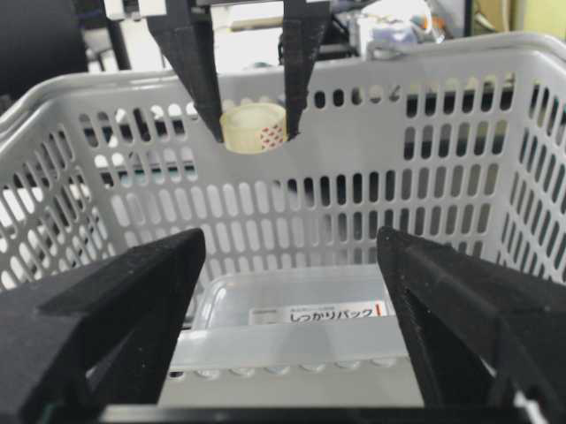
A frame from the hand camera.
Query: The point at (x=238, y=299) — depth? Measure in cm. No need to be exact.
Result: Depth: 42 cm.
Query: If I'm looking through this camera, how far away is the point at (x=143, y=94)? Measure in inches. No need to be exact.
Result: 15 in, roughly.
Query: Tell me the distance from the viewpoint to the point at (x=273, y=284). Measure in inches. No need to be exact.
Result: I'd say 17 in.
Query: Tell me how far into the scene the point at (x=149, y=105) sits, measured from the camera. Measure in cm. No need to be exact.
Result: That's 40 cm.
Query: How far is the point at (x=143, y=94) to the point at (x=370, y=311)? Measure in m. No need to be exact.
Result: approx 0.22 m
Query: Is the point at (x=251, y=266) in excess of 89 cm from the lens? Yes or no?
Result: no
